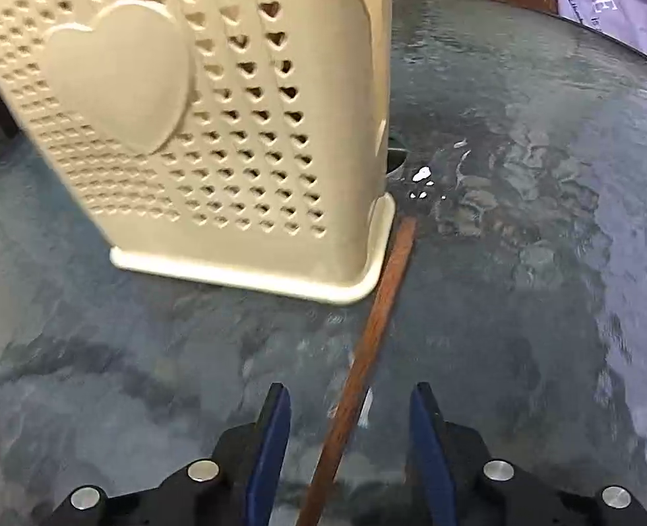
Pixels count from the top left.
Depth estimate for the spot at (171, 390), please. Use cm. 14.5 centimetres.
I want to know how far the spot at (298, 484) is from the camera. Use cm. 11.8 centimetres.
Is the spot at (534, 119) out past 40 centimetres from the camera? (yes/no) No.
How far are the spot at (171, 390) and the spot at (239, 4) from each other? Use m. 0.133 metres.
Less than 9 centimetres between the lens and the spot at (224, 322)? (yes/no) No.
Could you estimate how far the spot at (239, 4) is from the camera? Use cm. 7.2 centimetres.
